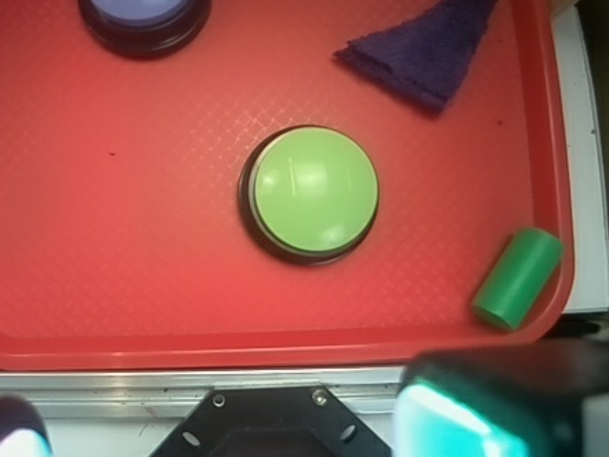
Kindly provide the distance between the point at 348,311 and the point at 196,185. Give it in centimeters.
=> About 13.0 cm, straight-line.
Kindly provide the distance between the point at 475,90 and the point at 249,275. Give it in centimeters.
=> About 20.4 cm, straight-line.
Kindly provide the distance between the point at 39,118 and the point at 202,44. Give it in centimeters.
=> About 12.0 cm, straight-line.
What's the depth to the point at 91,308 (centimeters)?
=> I'd estimate 27.4 cm.
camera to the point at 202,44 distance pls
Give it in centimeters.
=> 30.7 cm or so.
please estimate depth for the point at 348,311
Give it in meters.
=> Roughly 0.305 m from the viewpoint.
